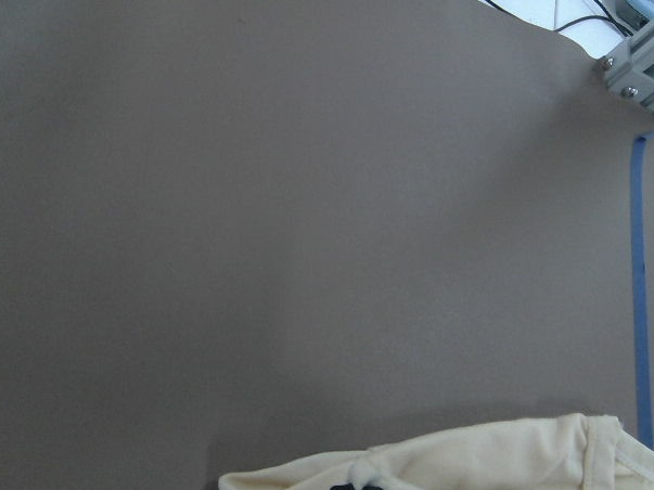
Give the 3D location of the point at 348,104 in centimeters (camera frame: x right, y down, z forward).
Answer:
(1.2, -8.0, 28.9)

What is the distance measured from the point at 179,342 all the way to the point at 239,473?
2.26 inches

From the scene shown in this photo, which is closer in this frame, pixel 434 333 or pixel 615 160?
pixel 434 333

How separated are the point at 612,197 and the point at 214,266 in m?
0.26

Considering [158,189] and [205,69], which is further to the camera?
[205,69]

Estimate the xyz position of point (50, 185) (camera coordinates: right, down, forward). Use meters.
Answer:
(-0.120, -0.026, 0.217)

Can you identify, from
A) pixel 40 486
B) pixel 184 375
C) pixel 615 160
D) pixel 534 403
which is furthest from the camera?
pixel 615 160

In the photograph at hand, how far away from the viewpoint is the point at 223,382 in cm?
20.9

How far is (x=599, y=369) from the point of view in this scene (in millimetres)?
274

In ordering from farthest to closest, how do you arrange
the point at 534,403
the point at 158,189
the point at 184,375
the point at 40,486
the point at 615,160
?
the point at 615,160
the point at 534,403
the point at 158,189
the point at 184,375
the point at 40,486

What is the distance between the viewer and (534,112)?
338 millimetres

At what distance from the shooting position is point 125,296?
0.21 metres

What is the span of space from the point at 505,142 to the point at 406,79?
0.07 meters

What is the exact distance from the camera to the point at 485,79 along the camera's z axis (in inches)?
13.18

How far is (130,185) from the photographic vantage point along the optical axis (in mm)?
229

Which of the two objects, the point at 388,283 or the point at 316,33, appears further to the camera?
the point at 316,33

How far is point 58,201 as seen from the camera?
216mm

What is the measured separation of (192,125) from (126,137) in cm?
3.2

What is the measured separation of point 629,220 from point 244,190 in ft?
0.82

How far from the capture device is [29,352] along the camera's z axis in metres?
0.19

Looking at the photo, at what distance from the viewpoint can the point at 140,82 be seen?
0.25 metres

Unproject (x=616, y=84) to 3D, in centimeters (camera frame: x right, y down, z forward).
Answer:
(20.6, -11.4, 35.9)

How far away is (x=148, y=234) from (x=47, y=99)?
8.1cm
